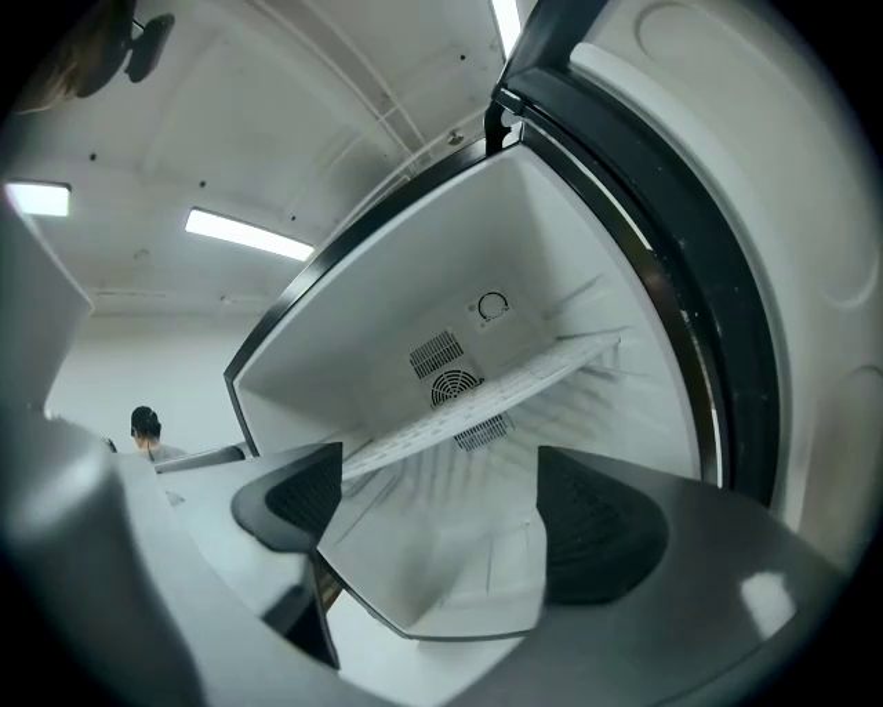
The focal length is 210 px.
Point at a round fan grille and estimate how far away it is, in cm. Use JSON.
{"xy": [451, 384], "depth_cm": 32.7}
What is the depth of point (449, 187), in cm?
12.5
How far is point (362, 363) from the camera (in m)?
0.36
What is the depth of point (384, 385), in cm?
36.3
